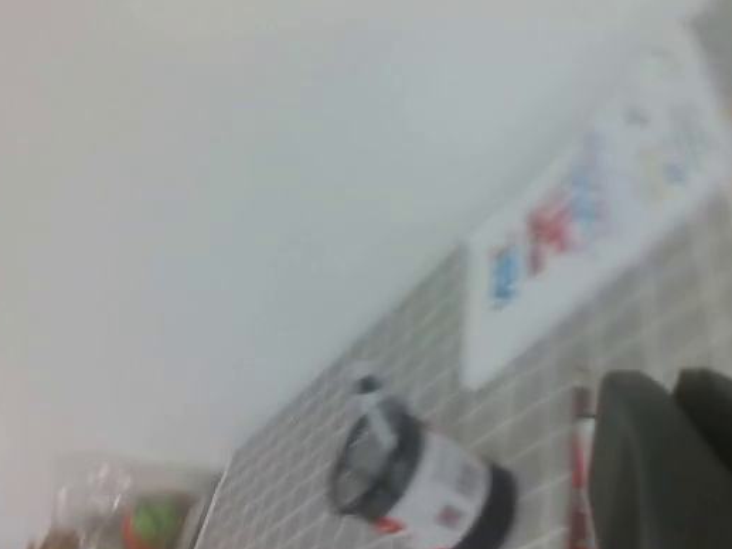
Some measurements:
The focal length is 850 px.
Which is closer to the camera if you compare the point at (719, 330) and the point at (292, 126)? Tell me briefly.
The point at (719, 330), it seems.
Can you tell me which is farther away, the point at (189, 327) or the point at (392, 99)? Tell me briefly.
The point at (189, 327) is the farther one.
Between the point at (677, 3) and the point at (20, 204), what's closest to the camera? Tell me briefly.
The point at (677, 3) is closer to the camera.
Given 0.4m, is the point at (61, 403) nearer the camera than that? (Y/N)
N.
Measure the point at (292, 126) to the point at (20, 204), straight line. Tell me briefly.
About 0.277m.
